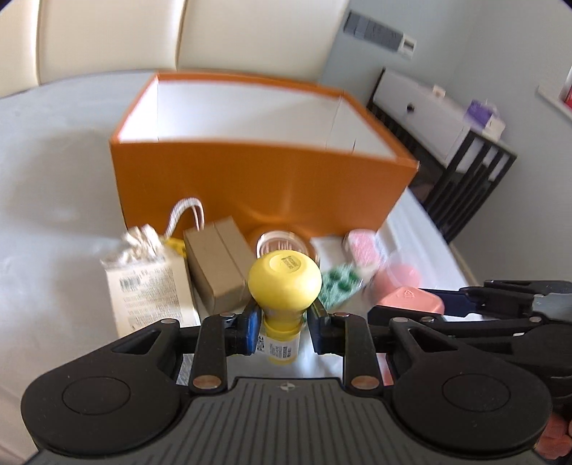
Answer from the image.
Looking at this photo, is the brown paper bag at (217, 265) farther from the camera than the dark shelf at (465, 171)? Write 1 for yes and 0 for no. Answer: 0
What distance is the cloth pouch at (141, 273) from the camera at? Use cm. Leave out the unit. Answer: 19.2
Which is farther away in this picture, the point at (341, 78) or the yellow bottle at (284, 284)? Answer: point at (341, 78)
How far does the point at (89, 134) lie from the point of view of this shot? Use cm. Leave out the unit. Answer: 36.4
How far is the point at (323, 347) from me, looking through this camera? Use cm. Leave out the unit. Answer: 10.4
Who's closer to the camera, the point at (307, 368) or the point at (487, 293)? Answer: point at (487, 293)
